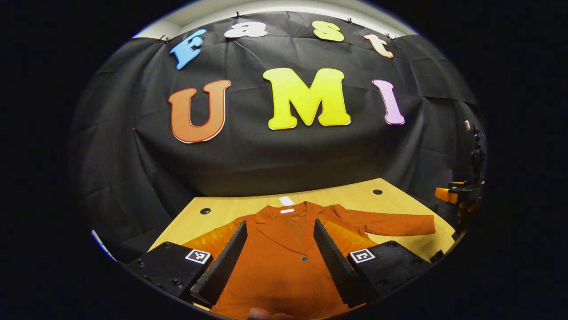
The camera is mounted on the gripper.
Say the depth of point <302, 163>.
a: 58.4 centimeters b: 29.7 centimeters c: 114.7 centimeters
a
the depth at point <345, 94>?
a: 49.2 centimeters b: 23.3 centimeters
a
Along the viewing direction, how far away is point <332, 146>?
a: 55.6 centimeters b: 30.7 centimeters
a
